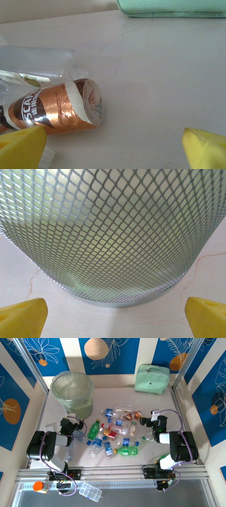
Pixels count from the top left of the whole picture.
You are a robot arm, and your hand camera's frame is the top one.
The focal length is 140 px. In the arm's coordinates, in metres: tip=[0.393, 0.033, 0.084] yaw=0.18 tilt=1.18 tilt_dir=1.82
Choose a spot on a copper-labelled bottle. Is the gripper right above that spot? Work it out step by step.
Copper-labelled bottle: pixel (56, 111)
Going straight down, the gripper lands at: (124, 158)
Error right in the image ~ -0.059 m
Error up in the image ~ 0.032 m
Image right, in the arm's axes = (cos(yaw), sin(yaw)) = (cos(0.18), sin(0.18)) = (0.984, 0.179)
Image up, in the arm's axes = (-sin(yaw), cos(yaw)) = (-0.179, 0.984)
Move = error right * image right + error up * image up = -0.059 * (0.984, 0.179) + 0.032 * (-0.179, 0.984) = (-0.064, 0.021) m
Goal = tip + move = (0.393, 0.033) + (-0.064, 0.021) = (0.329, 0.054) m
Distance to move = sqrt((-0.064)**2 + 0.021**2) = 0.067 m
Lined up (within 0.02 m)? 0.067 >= 0.02, so no
